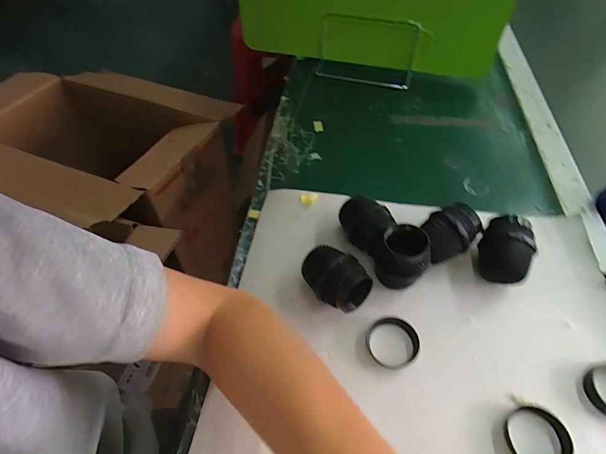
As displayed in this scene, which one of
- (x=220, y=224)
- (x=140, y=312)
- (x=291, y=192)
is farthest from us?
(x=220, y=224)

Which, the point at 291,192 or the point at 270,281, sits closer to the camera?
the point at 270,281

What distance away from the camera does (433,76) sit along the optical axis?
1.881 ft

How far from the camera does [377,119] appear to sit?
0.518 m

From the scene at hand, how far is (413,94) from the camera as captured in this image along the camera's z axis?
54.9 cm

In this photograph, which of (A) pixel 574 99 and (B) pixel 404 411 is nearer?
(B) pixel 404 411

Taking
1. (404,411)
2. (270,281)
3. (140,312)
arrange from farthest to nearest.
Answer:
(270,281), (404,411), (140,312)

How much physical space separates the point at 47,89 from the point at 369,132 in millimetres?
1046

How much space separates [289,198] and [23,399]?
0.290 m

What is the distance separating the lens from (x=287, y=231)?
0.399m

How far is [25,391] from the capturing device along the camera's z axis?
0.199 metres

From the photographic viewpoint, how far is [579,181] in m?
0.439

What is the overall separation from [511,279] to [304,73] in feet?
1.569

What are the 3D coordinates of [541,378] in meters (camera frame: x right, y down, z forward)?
(0.196, 0.125, 0.299)

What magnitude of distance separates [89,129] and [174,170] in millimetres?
496

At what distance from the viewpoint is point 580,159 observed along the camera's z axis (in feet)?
3.346

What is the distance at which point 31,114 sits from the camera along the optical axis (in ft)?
3.661

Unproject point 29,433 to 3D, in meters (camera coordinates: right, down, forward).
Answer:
(-0.152, 0.115, 0.203)

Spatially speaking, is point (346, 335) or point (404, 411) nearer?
point (404, 411)

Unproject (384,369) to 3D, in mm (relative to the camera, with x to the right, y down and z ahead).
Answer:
(67, 118, 303)

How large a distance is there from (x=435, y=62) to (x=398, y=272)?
1.321ft

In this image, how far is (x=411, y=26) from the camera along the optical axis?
0.534 m

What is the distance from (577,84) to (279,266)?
0.989 meters
